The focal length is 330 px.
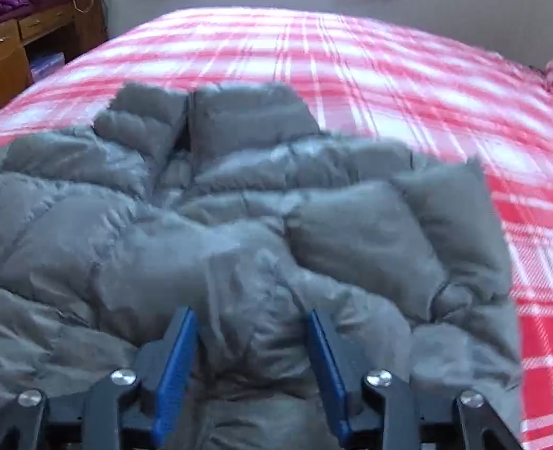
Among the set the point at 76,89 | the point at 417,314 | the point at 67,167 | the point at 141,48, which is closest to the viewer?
the point at 417,314

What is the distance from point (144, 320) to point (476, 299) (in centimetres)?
15.2

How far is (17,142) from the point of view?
0.755ft

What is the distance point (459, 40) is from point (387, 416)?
2.163m

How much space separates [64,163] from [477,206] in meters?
0.293

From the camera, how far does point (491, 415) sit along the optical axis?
0.059 meters

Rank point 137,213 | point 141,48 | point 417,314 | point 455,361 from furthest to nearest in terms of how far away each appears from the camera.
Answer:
point 141,48, point 137,213, point 417,314, point 455,361

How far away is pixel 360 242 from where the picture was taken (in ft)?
0.494

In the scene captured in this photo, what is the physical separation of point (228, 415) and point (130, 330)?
5.4 centimetres

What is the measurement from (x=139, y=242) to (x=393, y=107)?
34.6 cm

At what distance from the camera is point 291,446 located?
3.76 inches

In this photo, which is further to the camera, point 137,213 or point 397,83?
point 397,83

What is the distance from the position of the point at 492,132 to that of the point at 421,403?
0.423 m

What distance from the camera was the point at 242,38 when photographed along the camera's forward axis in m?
0.603

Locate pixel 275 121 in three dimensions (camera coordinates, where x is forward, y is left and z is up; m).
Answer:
(0.258, 0.000, 0.085)

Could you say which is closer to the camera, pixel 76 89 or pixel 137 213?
pixel 137 213

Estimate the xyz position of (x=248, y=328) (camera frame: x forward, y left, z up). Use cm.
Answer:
(11.9, 1.0, -4.0)

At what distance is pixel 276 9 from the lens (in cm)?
97.2

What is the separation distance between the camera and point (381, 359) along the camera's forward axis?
0.112 metres

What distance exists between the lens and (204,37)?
61.4 cm

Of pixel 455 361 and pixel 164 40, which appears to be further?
pixel 164 40

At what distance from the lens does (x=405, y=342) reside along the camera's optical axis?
0.121m

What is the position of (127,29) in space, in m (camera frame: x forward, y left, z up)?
(1.715, 0.961, 1.328)
